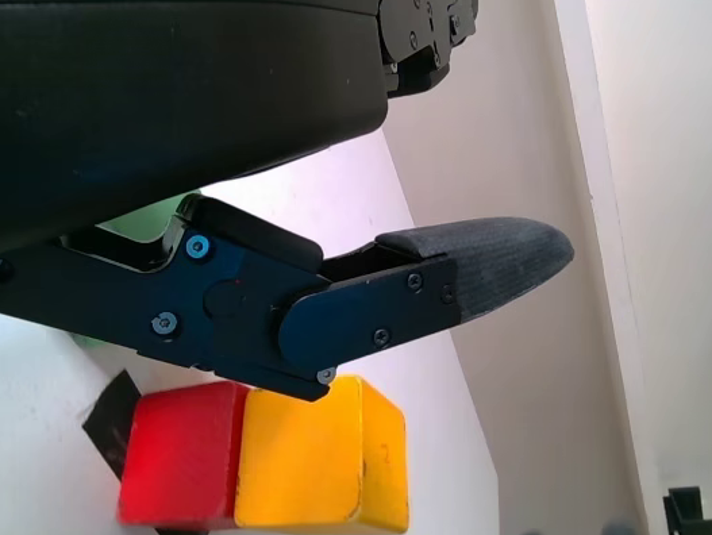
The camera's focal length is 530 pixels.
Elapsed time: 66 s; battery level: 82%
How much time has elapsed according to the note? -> 66 seconds
How far does the spot at column 572, row 54 lie from the point of view of this shot in centimeters? Answer in JSON. -> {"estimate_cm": 56.5}
What depth would a depth sensor at the camera report for the yellow block at column 315, row 457 in centimeters? Answer in JSON. -> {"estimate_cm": 18.0}
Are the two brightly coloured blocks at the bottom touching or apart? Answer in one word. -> Touching
Determine whether the spot at column 701, row 81 is positioned at a distance of less than 100 centimetres from the camera. Answer in JSON. -> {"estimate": true}
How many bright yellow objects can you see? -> Just one
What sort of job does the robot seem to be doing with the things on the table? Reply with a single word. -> Manipulation
